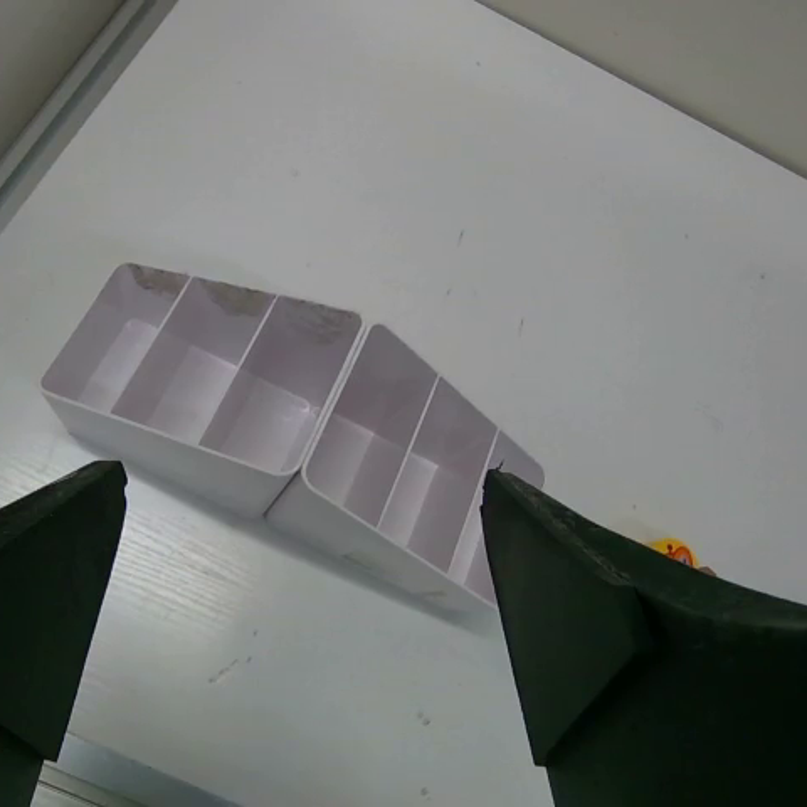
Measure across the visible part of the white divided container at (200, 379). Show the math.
Real size ≈ 16.2 cm
Edges: (84, 316), (316, 422)
Size in the image = √((316 − 84)² + (422 − 316)²) = 255 px
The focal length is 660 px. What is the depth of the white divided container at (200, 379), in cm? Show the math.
Distance = focal length × real size / size in the image = 660 × 16.2 / 255 = 41.9 cm
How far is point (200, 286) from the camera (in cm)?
37.0
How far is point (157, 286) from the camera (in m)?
0.392
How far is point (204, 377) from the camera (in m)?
0.441
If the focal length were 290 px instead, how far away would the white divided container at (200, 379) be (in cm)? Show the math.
Distance = focal length × real size / size in the image = 290 × 16.2 / 255 = 18.4 cm
